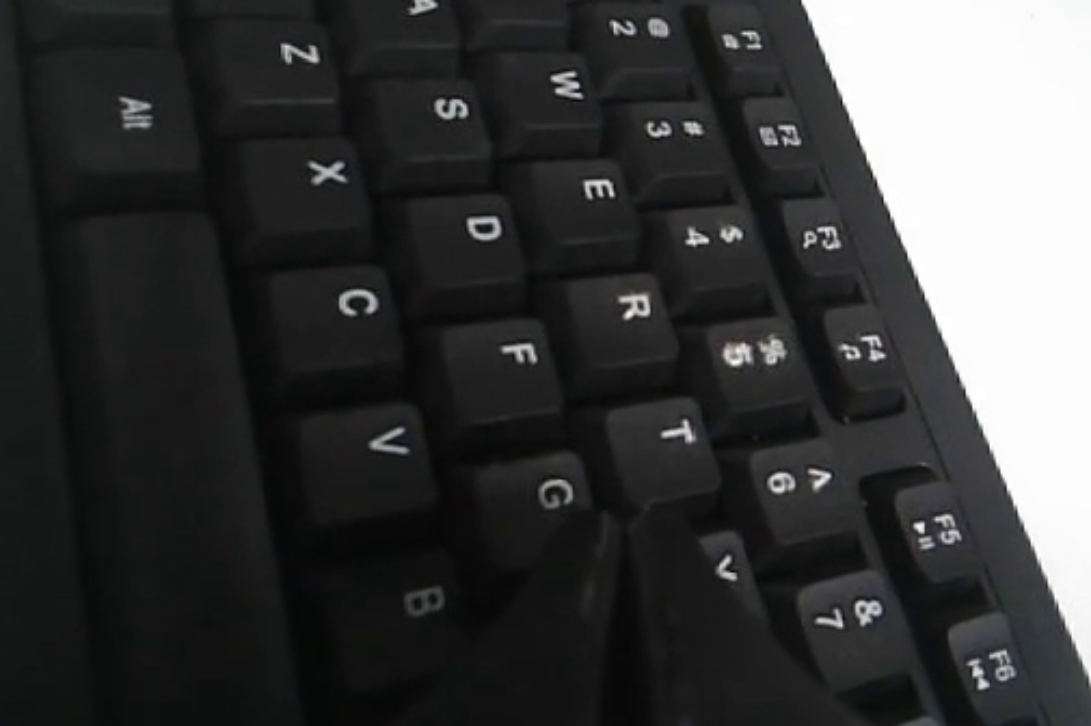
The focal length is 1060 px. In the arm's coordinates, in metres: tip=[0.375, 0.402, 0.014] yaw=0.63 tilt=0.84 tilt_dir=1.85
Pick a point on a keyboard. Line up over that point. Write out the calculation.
Keyboard: pixel (428, 214)
Spot straight below the gripper: (599, 652)
Offset right in the image ≈ -0.024 m
Offset up in the image ≈ 0.055 m
Image right, in the arm's axes = (cos(yaw), sin(yaw)) = (cos(0.63), sin(0.63)) = (0.808, 0.589)
Image up, in the arm's axes = (-sin(yaw), cos(yaw)) = (-0.589, 0.808)
Move = offset right * image right + offset up * image up = -0.024 * (0.808, 0.589) + 0.055 * (-0.589, 0.808) = (-0.052, 0.030) m
New position = tip + move = (0.375, 0.402) + (-0.052, 0.030) = (0.323, 0.432) m
Distance to move = sqrt((-0.052)^2 + 0.030^2) = 0.060 m
Lined up to begin with (within 0.02 m)? 0.060 >= 0.02, so no
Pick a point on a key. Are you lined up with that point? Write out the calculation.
Key: pixel (117, 139)
Spot straight below the gripper: (599, 652)
Offset right in the image ≈ -0.063 m
Offset up in the image ≈ 0.057 m
Image right, in the arm's axes = (cos(yaw), sin(yaw)) = (cos(0.63), sin(0.63)) = (0.808, 0.589)
Image up, in the arm's axes = (-sin(yaw), cos(yaw)) = (-0.589, 0.808)
Move = offset right * image right + offset up * image up = -0.063 * (0.808, 0.589) + 0.057 * (-0.589, 0.808) = (-0.084, 0.009) m
New position = tip + move = (0.375, 0.402) + (-0.084, 0.009) = (0.291, 0.411) m
Distance to move = sqrt((-0.084)^2 + 0.009^2) = 0.084 m
Lined up (within 0.02 m)? 0.084 >= 0.02, so no
